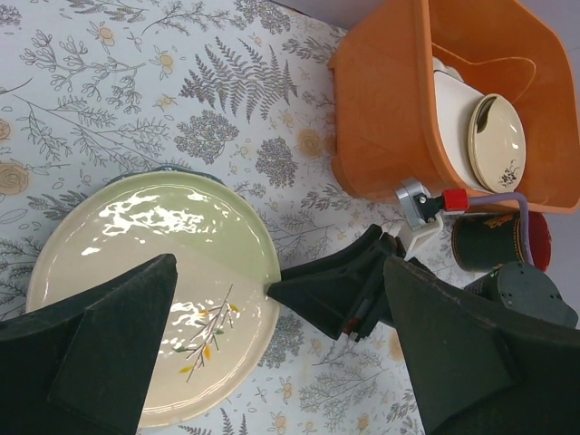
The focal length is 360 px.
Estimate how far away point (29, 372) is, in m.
0.065
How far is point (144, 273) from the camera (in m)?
0.120
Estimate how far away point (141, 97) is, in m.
0.347
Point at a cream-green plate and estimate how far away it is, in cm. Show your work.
Location: (143, 217)
Edges: (84, 202), (249, 372)
Span in pixels = √((249 - 84)² + (372 - 202)²) = 237 px
Real span ≈ 20.8 cm
Distance = focal length · real span / span in pixels = 360 · 20.8 / 237 = 31.6 cm
